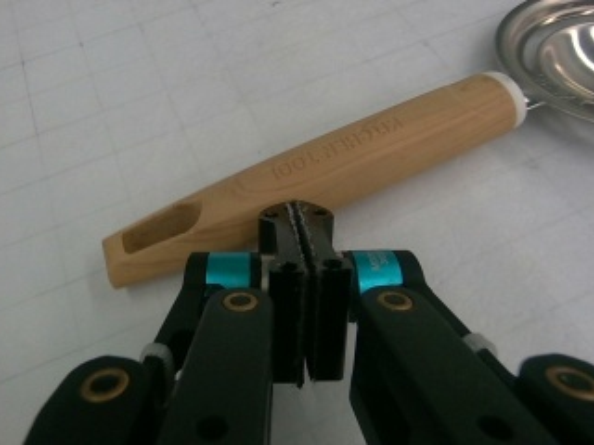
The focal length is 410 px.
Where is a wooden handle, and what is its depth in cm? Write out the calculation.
Position in the image: (322, 175)
Edges: (107, 263), (520, 93)
Size in pixels = √((520 - 107)² + (263 - 93)²) = 447 px
Physical size ≈ 13.0 cm
Distance = focal length · physical size / size in pixels = 410 · 13.0 / 447 = 11.9 cm
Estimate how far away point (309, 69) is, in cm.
14.6
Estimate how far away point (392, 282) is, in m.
0.072
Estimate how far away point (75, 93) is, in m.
0.149
